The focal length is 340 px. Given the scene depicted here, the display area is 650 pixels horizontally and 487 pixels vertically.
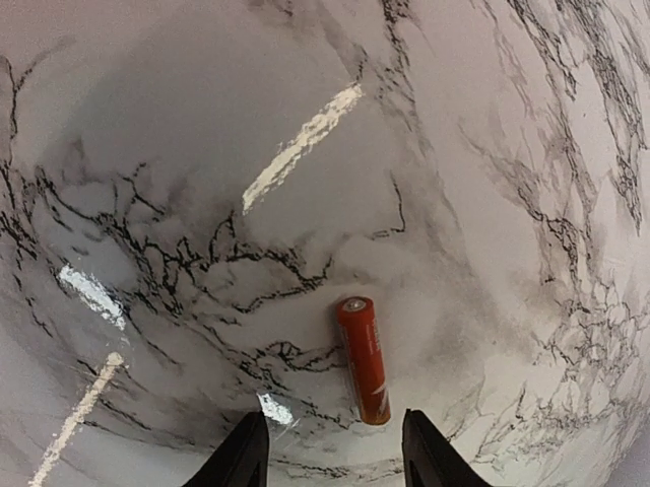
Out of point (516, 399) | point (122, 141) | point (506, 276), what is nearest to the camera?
point (122, 141)

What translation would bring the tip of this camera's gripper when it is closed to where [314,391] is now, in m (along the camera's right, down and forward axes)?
(-0.006, -0.010, 0.006)

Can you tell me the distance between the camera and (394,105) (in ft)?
0.284

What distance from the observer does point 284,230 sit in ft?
0.278

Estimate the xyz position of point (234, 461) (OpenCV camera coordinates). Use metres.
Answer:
(-0.022, 0.048, 0.065)

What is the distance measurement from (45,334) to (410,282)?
0.106 m

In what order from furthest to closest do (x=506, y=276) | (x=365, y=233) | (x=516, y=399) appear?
(x=516, y=399) > (x=506, y=276) > (x=365, y=233)

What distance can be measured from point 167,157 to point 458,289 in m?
0.096

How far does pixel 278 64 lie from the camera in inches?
2.91

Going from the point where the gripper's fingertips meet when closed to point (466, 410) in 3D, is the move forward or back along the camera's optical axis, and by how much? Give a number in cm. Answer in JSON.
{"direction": "forward", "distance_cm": 3.6}

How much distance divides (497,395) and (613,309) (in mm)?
115

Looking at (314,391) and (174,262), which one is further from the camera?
(314,391)

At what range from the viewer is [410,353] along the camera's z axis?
0.356ft

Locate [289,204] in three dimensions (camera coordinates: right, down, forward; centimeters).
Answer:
(-1.0, -1.1, 8.3)

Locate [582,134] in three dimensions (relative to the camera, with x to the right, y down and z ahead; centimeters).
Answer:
(11.2, -5.2, 11.9)

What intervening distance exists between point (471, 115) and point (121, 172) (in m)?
0.100

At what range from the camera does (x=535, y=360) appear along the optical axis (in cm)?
14.0

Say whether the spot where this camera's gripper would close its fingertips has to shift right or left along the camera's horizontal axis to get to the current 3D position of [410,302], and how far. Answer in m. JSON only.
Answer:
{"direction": "right", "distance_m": 0.023}

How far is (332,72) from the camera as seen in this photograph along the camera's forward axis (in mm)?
79

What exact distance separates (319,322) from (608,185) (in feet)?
0.529

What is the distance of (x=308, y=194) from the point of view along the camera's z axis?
84 millimetres

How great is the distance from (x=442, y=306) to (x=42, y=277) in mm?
118

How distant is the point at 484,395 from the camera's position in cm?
13.1

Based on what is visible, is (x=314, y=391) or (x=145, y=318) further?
(x=314, y=391)

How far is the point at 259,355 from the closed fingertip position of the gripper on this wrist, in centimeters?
3.2

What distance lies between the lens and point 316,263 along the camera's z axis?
89 millimetres
